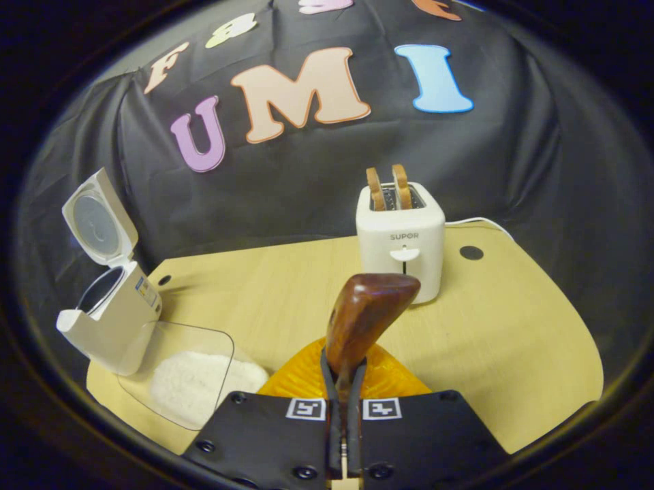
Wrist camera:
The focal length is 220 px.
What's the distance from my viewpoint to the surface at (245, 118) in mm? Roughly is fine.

517

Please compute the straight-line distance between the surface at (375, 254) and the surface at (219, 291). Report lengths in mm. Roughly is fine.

385

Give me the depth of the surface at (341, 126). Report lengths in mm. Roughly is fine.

504

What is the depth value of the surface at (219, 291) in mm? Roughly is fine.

467

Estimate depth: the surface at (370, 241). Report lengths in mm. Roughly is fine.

280

